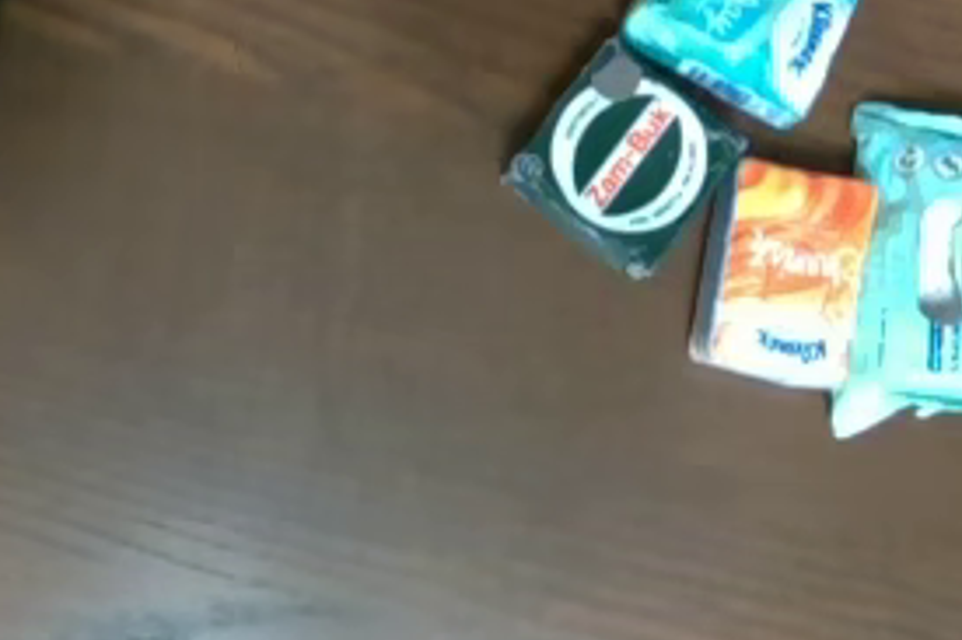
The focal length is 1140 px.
1. Give me the depth of the green packet @ <624, 166>. I need it in inches. A rough figure will do. Leave out the unit.
16
2. Is the green packet @ <624, 166> small enough across to fit a 4 inches opening? Reply YES or NO.
YES
